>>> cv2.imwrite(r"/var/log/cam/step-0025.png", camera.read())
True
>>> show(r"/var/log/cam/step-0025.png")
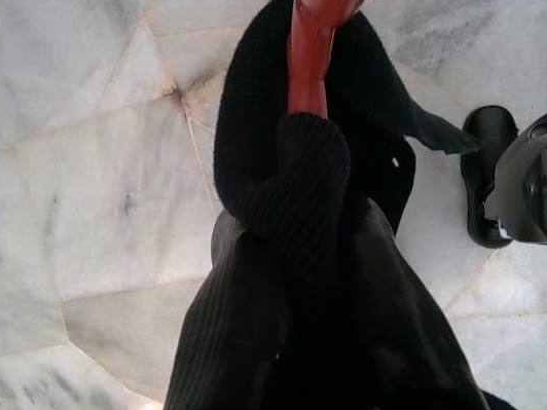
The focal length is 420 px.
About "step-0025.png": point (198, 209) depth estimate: 70.0 cm.
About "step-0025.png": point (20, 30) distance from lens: 73.4 cm.
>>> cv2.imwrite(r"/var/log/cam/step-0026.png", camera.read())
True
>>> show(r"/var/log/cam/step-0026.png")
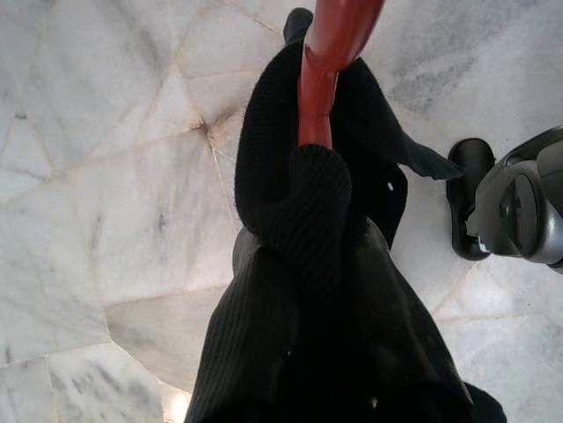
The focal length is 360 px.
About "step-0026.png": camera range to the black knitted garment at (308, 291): 6.6 cm.
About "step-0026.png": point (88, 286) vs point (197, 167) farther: Point (88, 286).
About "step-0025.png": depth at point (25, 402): 86.9 cm.
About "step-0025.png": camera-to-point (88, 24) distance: 70.1 cm.
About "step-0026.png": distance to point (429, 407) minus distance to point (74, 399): -78.6 cm.
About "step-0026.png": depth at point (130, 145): 73.0 cm.
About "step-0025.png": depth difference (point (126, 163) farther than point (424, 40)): 12.3 cm.
